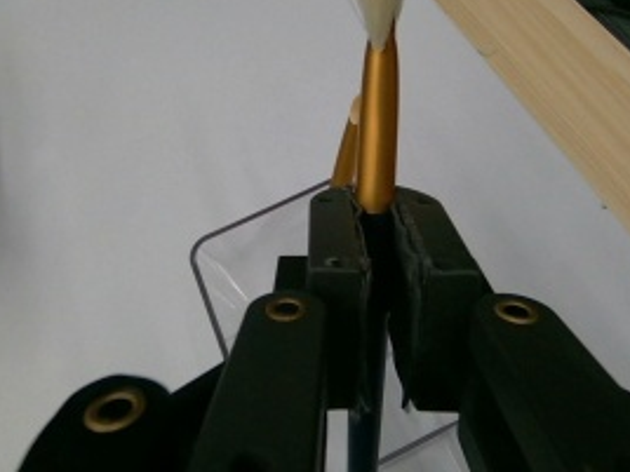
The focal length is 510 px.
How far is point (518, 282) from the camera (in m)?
0.257
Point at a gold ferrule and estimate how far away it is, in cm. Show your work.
Location: (379, 78)
Opposite edges: (373, 212), (383, 48)
Size in pixels = √((383 - 373)² + (212 - 48)²) = 164 px
Real size ≈ 2.9 cm
Depth = focal length · real size / size in pixels = 510 · 2.9 / 164 = 9.0 cm
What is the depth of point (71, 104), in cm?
34.8
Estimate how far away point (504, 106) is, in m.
0.308
